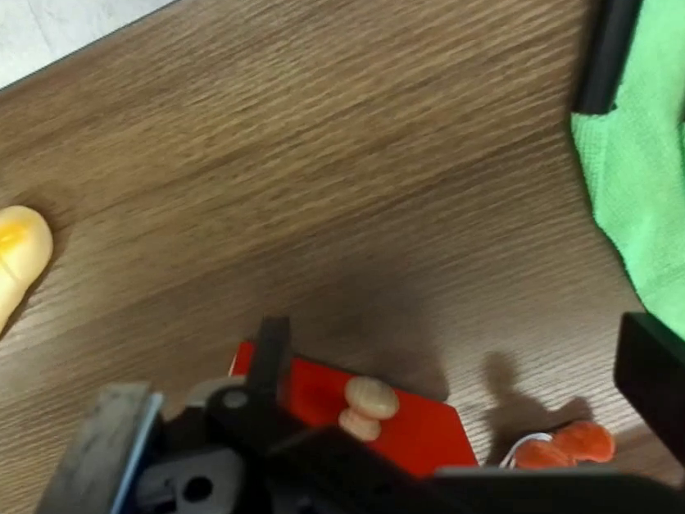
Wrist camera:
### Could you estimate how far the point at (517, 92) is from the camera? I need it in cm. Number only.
24.5

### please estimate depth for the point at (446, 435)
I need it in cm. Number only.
28.0

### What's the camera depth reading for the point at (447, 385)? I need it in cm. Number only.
30.0

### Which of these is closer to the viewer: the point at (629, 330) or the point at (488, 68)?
point at (629, 330)

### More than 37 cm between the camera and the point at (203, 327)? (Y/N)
N

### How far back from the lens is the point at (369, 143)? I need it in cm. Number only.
25.5

